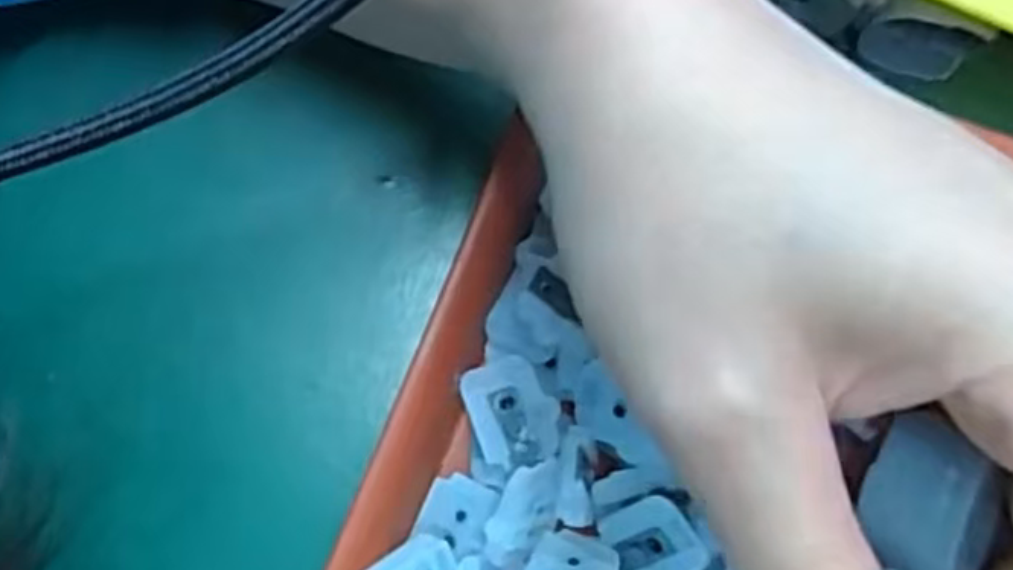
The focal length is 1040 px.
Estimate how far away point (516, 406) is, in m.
0.210
